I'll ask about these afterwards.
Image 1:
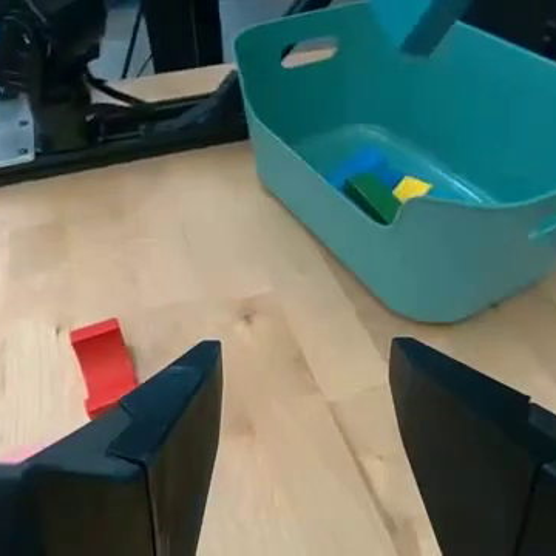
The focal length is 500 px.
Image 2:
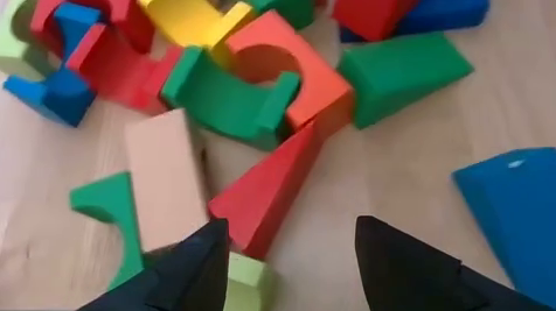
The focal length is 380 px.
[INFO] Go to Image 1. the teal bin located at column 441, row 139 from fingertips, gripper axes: right: 154mm, up: 23mm and forward: 379mm
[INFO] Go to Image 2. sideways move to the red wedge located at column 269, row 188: left: 7mm
